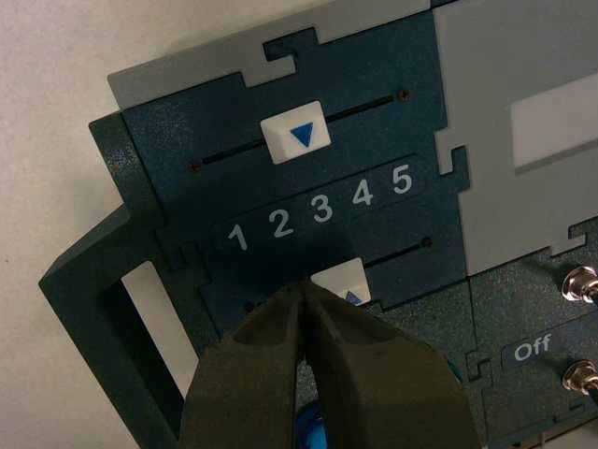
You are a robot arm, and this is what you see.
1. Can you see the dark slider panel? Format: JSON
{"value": true}
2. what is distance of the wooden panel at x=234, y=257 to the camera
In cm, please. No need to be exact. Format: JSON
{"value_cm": null}
